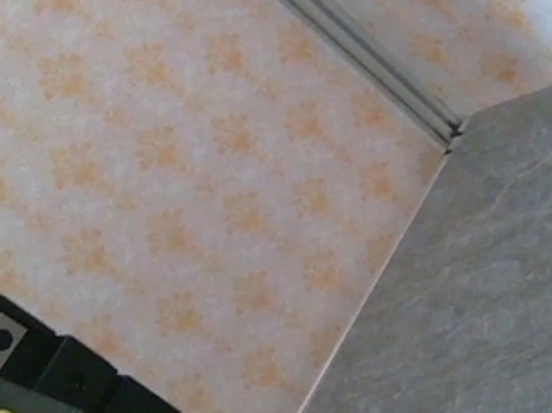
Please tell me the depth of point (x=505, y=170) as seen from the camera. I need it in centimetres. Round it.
74 cm.
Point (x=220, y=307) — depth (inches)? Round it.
Close to 33 in.
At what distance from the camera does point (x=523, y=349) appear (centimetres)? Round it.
It's 53 cm away.
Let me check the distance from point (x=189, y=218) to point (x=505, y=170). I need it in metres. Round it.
Around 0.36 m.
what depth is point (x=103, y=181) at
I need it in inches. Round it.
It's about 32 in away.
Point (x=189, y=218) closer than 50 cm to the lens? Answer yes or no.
no
